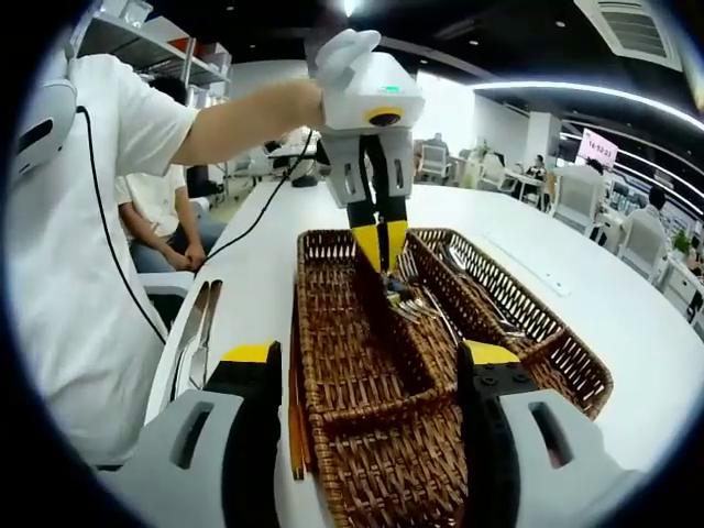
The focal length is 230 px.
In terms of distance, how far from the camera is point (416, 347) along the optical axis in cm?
16.5

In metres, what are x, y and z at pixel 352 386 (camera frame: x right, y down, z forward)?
(-0.010, 0.116, 0.170)

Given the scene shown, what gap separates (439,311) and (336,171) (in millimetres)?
189

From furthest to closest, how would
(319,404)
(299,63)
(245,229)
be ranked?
(299,63) > (245,229) > (319,404)

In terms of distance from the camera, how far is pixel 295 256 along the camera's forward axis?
0.36m

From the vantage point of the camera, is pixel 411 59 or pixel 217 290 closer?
pixel 217 290

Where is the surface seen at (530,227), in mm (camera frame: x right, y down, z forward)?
(559, -71, 642)

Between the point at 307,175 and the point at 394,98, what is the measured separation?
724 millimetres

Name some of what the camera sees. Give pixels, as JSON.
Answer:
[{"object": "fork", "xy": [410, 297]}, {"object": "tray", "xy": [572, 374]}]

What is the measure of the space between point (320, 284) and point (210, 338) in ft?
0.50

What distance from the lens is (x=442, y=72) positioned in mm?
3380

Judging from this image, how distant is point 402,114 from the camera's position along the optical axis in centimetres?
14.2

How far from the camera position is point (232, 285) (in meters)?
0.28

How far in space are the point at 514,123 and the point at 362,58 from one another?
229.02 inches

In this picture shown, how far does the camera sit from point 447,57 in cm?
279.8

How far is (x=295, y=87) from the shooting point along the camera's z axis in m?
0.19

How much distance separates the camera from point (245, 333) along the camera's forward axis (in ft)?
0.68

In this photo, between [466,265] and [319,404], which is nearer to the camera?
[319,404]
